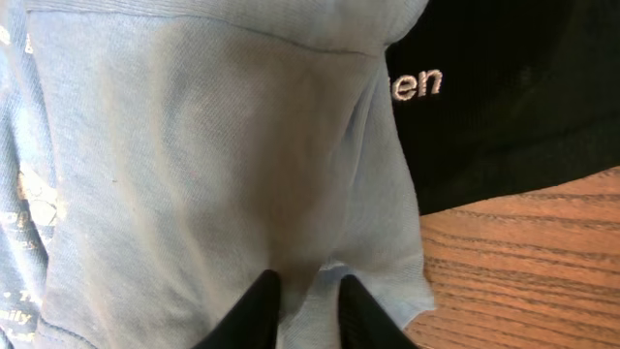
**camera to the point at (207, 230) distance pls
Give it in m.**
0.10 m

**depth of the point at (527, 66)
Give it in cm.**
9 cm

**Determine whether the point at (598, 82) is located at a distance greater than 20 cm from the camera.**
no

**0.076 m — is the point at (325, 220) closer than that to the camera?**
no

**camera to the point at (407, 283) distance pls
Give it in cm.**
12 cm

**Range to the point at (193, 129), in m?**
0.09 m

